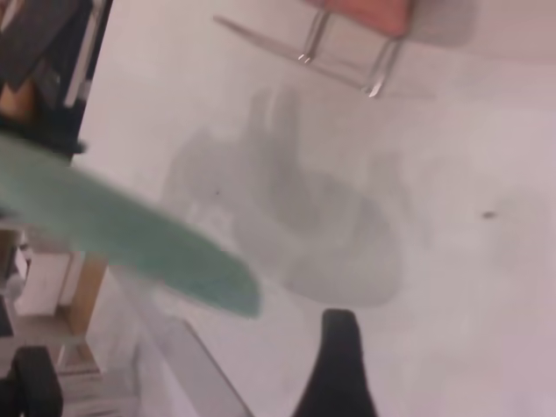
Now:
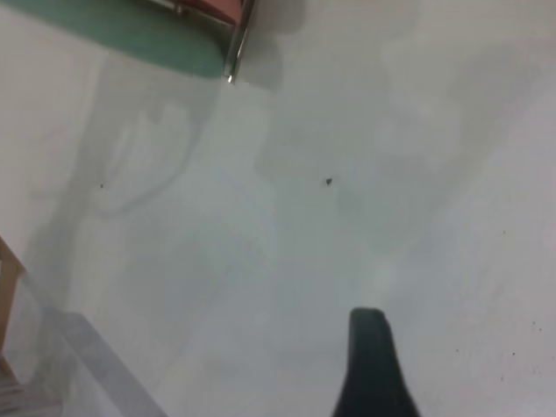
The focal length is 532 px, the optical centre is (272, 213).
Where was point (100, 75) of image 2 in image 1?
[223, 81]
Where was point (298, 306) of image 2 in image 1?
[442, 349]
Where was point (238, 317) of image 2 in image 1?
[365, 349]
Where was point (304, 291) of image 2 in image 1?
[451, 333]
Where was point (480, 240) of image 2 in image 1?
out of view
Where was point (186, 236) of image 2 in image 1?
[308, 255]
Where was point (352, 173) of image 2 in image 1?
[523, 208]
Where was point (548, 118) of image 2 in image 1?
out of view
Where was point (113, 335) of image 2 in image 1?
[220, 346]
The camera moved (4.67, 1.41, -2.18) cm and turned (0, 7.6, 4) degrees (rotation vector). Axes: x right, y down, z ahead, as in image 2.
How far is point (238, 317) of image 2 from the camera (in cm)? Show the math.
In image 1: (365, 349)
Lens distortion: small
Corrected for the turn = (365, 349) rotated by (0, -7.6, -4) degrees = (303, 343)
Disparity in x = 303 − 238 = 65 px
Pixels from centre = 303 − 272 = 31 px
Depth = (focal length × move right − pixels from centre × move ahead) ÷ disparity = (532 × 4.67 − 31 × (-2.18)) ÷ 65 = (2484.44 − (-67.58)) ÷ 65 = 2552.02 ÷ 65 = 39.3 cm
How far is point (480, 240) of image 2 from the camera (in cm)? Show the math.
In image 1: out of view, so can't triangulate
Depth ≈ 27.5 cm
